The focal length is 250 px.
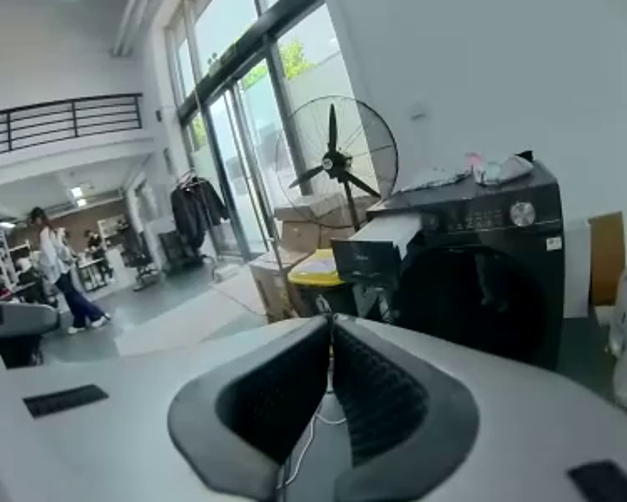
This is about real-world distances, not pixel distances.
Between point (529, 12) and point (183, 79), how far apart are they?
467.2 cm

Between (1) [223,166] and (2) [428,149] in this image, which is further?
(1) [223,166]

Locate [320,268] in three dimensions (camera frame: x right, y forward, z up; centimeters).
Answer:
(3.3, 127.0, -8.8)

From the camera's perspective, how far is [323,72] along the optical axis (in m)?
1.824

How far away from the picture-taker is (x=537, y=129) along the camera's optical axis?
0.855 metres

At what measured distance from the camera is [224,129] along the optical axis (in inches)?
119.05

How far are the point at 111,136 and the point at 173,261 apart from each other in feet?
8.284

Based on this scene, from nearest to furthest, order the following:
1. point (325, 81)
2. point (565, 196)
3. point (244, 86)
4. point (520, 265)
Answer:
point (520, 265), point (565, 196), point (325, 81), point (244, 86)

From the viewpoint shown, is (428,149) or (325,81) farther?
(325,81)

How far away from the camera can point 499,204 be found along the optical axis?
1.787ft

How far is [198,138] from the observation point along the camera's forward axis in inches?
138.33

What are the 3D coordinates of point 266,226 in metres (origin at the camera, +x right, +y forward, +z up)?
(-0.576, 3.087, 0.286)

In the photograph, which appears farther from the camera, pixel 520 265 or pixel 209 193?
pixel 209 193

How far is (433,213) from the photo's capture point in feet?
2.222

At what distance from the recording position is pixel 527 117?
861mm

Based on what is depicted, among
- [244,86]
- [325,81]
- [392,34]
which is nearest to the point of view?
[392,34]

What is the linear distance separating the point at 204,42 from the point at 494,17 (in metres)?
3.743

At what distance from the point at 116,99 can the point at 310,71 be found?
4314 millimetres

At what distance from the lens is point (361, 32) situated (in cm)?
117.6

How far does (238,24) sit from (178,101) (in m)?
2.004

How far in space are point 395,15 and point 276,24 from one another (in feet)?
4.740

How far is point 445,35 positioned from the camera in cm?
90.4

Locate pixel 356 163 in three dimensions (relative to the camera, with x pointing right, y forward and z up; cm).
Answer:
(25.0, 137.2, 50.0)
